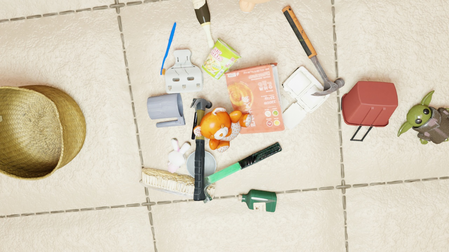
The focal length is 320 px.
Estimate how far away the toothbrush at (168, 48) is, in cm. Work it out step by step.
Opposite edges: (174, 22), (161, 75)
Real span across the view ≈ 18.5 cm
Apparent span = √((174 − 161)² + (75 − 22)²) = 55 px
Distance = focal length × real span / apparent span = 320 × 18.5 / 55 = 107.6 cm
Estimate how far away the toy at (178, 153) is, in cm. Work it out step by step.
Opposite edges: (177, 139), (168, 171)
Real span across the view ≈ 11.5 cm
Apparent span = √((177 − 168)² + (171 − 139)²) = 33 px
Distance = focal length × real span / apparent span = 320 × 11.5 / 33 = 111.5 cm
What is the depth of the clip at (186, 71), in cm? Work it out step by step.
Opposite edges: (183, 49), (183, 92)
Real span across the view ≈ 14.6 cm
Apparent span = 92 − 49 = 43 px
Distance = focal length × real span / apparent span = 320 × 14.6 / 43 = 108.7 cm
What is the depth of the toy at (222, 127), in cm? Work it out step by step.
Opposite edges: (247, 113), (213, 150)
Real span across the view ≈ 15.8 cm
Apparent span = √((247 − 213)² + (150 − 113)²) = 50 px
Distance = focal length × real span / apparent span = 320 × 15.8 / 50 = 101.1 cm
